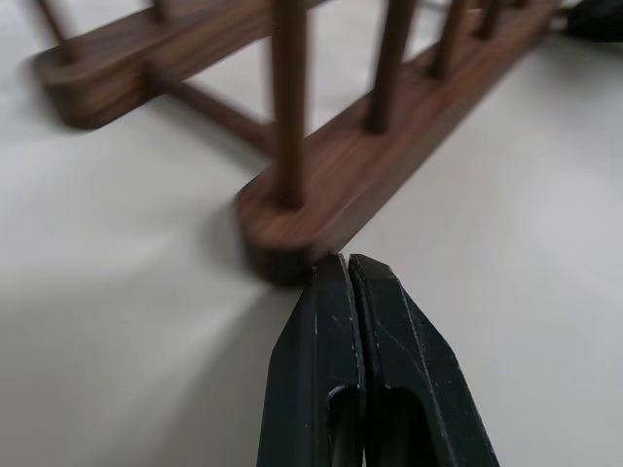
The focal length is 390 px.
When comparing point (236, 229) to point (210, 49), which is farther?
point (210, 49)

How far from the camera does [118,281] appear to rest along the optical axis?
9.7 centimetres

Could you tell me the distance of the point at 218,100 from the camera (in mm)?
134

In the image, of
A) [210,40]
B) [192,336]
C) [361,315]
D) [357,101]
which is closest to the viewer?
[361,315]

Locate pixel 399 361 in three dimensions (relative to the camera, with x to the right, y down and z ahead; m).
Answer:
(0.014, 0.020, 0.060)

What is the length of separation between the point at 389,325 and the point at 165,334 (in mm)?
54

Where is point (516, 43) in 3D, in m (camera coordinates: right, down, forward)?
(0.084, -0.079, 0.156)

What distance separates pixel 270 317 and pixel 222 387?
20mm

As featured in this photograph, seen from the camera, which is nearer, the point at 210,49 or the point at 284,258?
the point at 284,258

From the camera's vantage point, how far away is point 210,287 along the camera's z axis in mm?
98

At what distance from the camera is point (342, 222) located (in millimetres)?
97

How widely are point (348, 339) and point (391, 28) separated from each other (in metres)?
0.07

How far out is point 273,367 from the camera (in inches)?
2.51

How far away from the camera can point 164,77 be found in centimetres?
14.2

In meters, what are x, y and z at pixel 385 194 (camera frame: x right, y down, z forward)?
(0.022, -0.012, 0.114)

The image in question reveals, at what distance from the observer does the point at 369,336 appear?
2.55 inches

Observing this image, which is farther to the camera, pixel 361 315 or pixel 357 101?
pixel 357 101

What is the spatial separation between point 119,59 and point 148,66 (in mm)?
10

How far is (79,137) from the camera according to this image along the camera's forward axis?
13.3cm

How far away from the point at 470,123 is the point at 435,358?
0.378 feet

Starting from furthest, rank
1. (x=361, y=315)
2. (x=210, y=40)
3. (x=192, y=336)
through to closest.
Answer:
(x=210, y=40)
(x=192, y=336)
(x=361, y=315)

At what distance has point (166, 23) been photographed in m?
0.15
